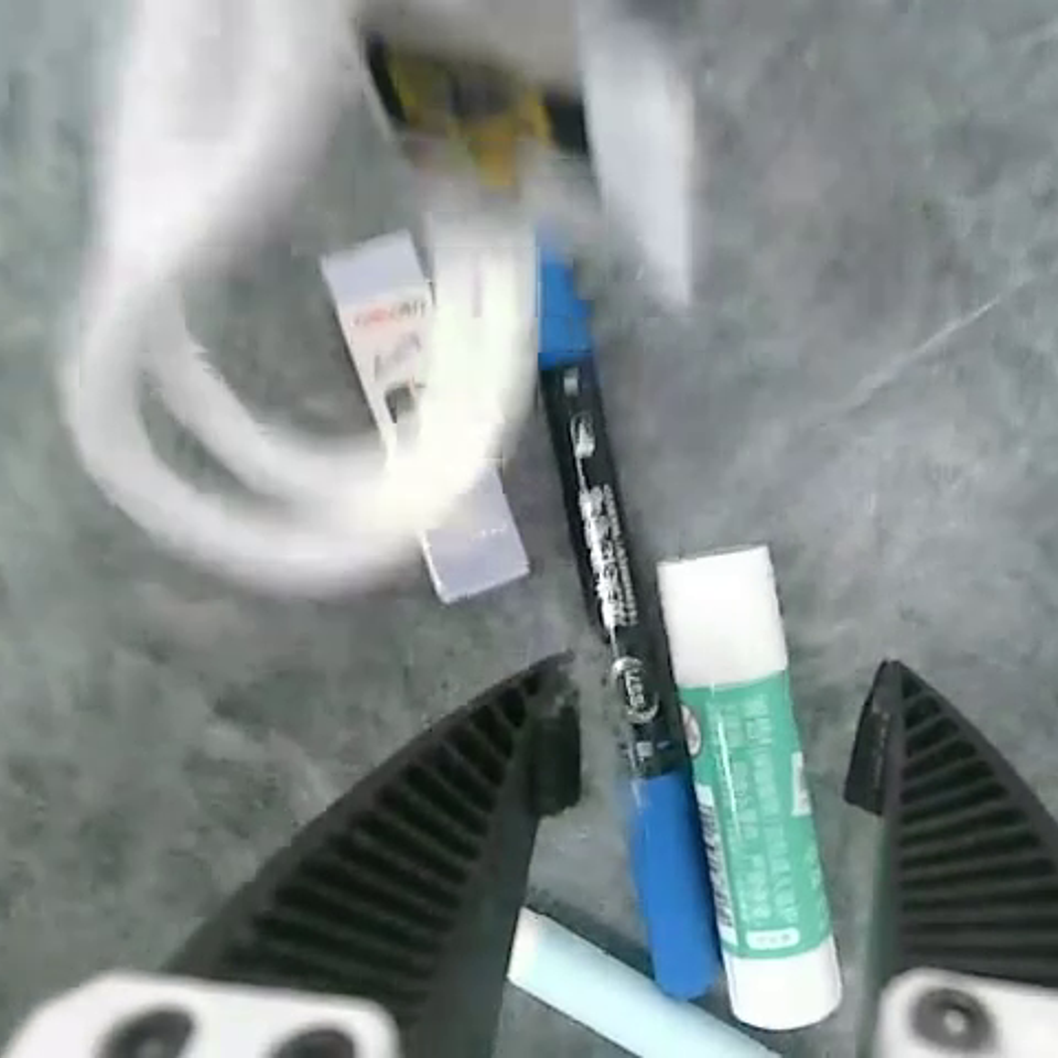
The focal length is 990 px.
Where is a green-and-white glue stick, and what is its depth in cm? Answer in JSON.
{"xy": [748, 772], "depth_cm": 17.0}
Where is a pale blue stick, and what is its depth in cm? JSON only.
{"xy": [602, 995], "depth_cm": 17.6}
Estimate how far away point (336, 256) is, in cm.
18.9
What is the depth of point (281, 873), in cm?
9.0
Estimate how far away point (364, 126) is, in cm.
19.2
